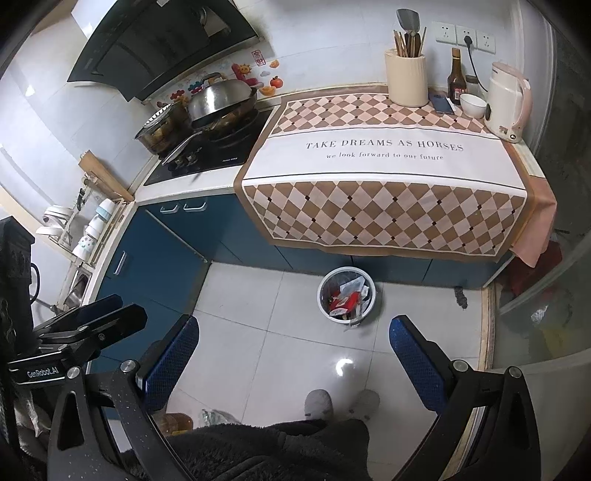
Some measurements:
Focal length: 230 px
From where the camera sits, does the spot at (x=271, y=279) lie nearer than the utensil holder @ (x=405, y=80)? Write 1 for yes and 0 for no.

0

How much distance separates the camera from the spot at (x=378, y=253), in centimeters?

From where the picture was taken, the spot at (x=378, y=253) is about 81.9 cm away.

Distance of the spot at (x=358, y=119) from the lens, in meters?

The spot at (x=358, y=119) sits 0.693 m from the camera.

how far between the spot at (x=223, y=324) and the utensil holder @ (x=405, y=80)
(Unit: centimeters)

The distance of the spot at (x=223, y=324) from the utensil holder @ (x=405, y=80) is about 155.7 cm.

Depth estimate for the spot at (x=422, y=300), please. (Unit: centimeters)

In this image, the depth of the spot at (x=422, y=300) is roughly 104.1 cm.

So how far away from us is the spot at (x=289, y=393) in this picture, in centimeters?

The spot at (x=289, y=393) sits 101.0 cm from the camera.

